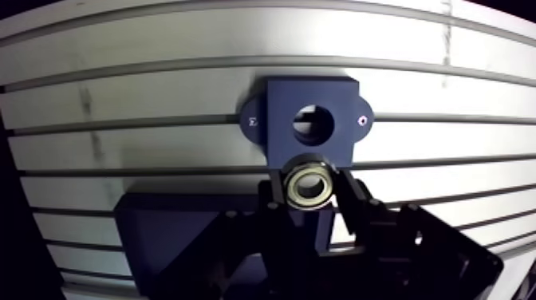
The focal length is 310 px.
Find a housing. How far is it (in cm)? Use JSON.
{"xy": [280, 104], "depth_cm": 23.8}
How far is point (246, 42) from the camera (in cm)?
24.0
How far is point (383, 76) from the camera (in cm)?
25.4
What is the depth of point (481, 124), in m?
0.274
